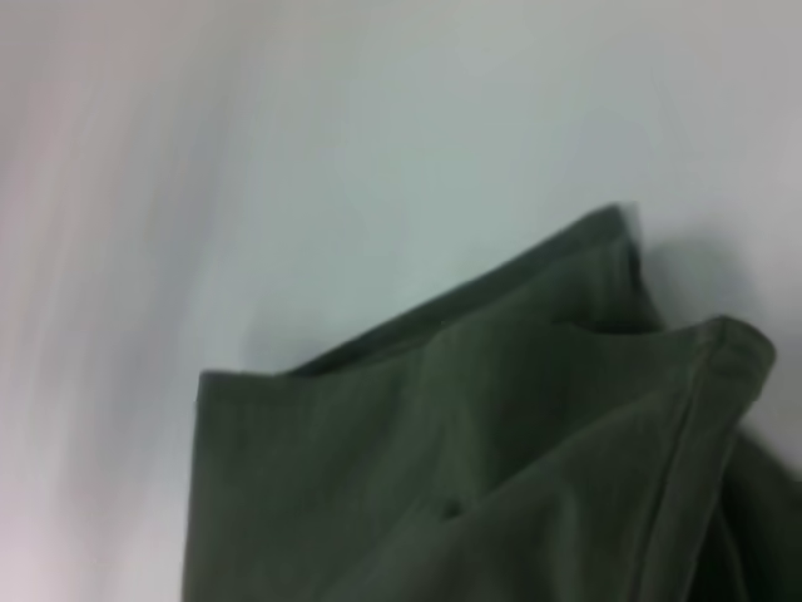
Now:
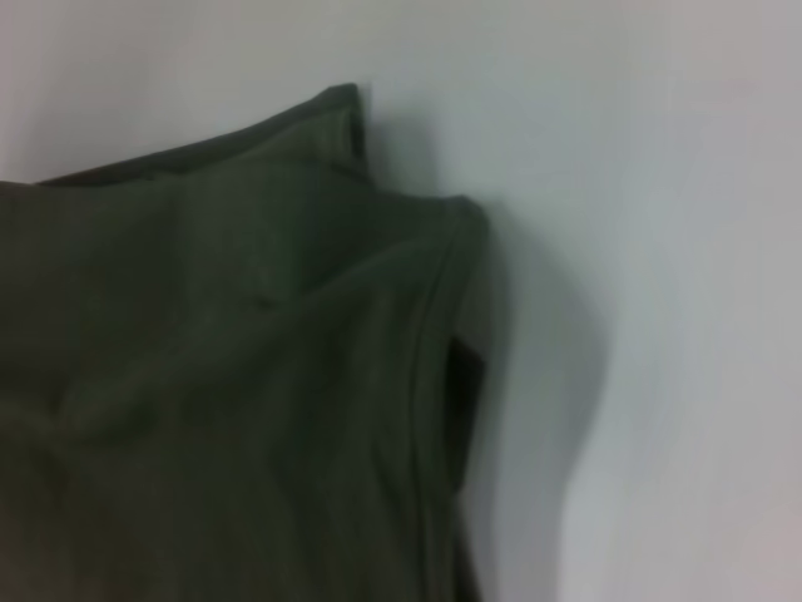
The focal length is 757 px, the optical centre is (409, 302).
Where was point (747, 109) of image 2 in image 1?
[730, 24]
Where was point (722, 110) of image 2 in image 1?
[708, 29]
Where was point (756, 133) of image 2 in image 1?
[738, 45]
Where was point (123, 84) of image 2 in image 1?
[218, 91]
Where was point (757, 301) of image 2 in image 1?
[744, 195]
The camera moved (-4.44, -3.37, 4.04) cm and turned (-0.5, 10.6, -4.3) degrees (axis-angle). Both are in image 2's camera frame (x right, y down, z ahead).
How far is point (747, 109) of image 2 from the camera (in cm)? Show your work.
Same point in image 1: (730, 24)
Lens distortion: small
Corrected for the turn = (730, 24) rotated by (0.5, -10.6, 4.3) degrees = (595, 52)
Parallax in x = 595 - 747 = -152 px
Pixels from centre = 595 - 409 = 186 px
Depth = (focal length * move right - pixels from centre * move ahead) / parallax = (757 * (-4.44) - 186 * 4.04) / (-152) = (-3361.08 - 751.44) / (-152) = -4112.52 / (-152) = 27.1 cm
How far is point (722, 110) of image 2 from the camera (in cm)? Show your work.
Same point in image 1: (708, 29)
Lens distortion: small
Corrected for the turn = (708, 29) rotated by (0.5, -10.6, 4.3) degrees = (575, 54)
Parallax in x = 575 - 722 = -147 px
Pixels from centre = 575 - 409 = 166 px
Depth = (focal length * move right - pixels from centre * move ahead) / parallax = (757 * (-4.44) - 166 * 4.04) / (-147) = (-3361.08 - 670.64) / (-147) = -4031.72 / (-147) = 27.4 cm
